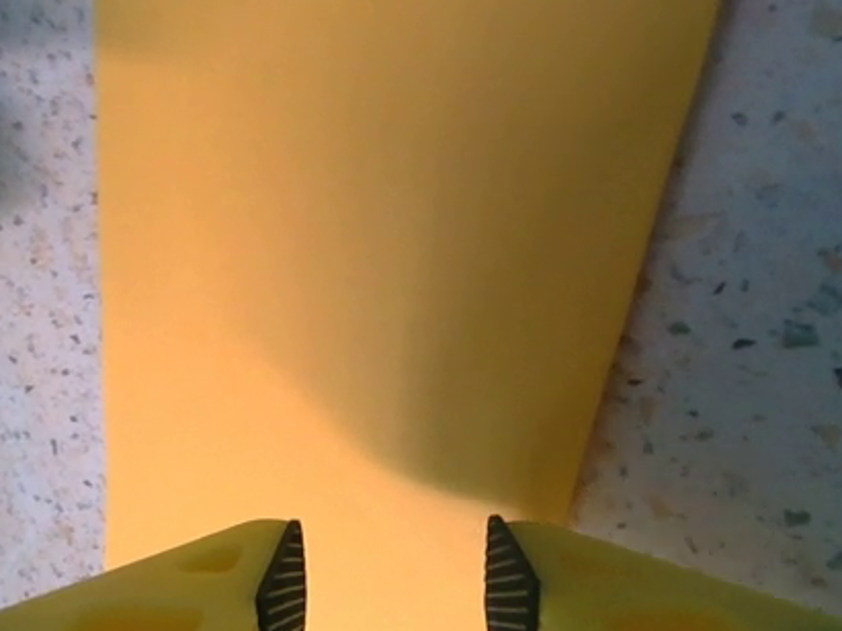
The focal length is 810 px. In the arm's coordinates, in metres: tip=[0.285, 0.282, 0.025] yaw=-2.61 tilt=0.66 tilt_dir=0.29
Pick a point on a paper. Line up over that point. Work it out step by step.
Paper: pixel (402, 132)
Spot straight below the gripper: (471, 493)
Gap right in the picture ≈ -0.011 m
Gap up in the picture ≈ 0.047 m
Picture right, in the arm's axes = (cos(yaw), sin(yaw)) = (cos(-2.61), sin(-2.61)) = (-0.862, -0.507)
Picture up, in the arm's axes = (-sin(yaw), cos(yaw)) = (0.507, -0.862)
Move = gap right × picture right + gap up × picture up = -0.011 × (-0.862, -0.507) + 0.047 × (0.507, -0.862) = (0.033, -0.035) m
New position = tip + move = (0.285, 0.282) + (0.033, -0.035) = (0.318, 0.247) m
Distance to move = √(0.033² + (-0.035)²) = 0.048 m
Lined up before moving (within 0.02 m)? 0.048 ≥ 0.02, so no
